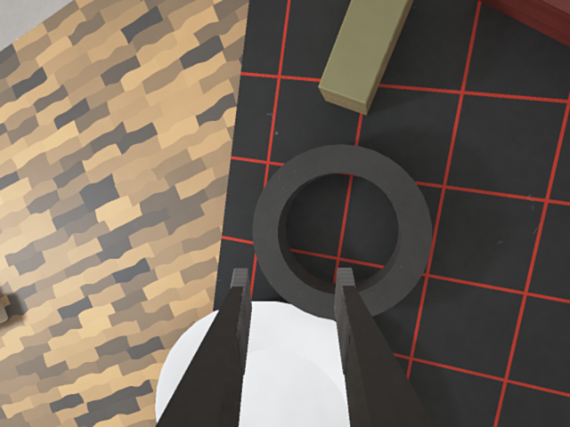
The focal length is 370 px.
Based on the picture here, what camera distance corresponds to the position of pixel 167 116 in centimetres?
27.2

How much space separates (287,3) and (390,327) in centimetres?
22.8

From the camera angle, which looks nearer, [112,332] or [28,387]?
[112,332]

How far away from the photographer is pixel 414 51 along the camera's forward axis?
0.748ft

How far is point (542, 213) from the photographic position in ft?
0.724

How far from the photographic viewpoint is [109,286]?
0.973 feet

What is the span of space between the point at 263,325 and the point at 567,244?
197 mm

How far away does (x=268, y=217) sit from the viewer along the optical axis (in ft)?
0.768

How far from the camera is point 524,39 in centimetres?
21.4

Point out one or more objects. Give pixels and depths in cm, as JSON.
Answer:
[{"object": "block", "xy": [362, 52], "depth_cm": 19.8}, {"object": "plate", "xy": [276, 369], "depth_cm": 26.4}]

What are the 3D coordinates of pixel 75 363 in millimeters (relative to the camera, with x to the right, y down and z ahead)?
(-179, 128, 312)

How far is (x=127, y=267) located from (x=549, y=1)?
0.319 meters

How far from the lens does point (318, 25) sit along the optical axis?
23.9 cm

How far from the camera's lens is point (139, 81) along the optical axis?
0.274m

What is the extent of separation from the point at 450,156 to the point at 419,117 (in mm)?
31

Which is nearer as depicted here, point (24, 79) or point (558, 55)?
point (558, 55)

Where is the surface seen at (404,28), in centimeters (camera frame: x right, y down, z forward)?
(7.5, -11.5, 22.8)

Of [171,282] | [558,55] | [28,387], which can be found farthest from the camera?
[28,387]
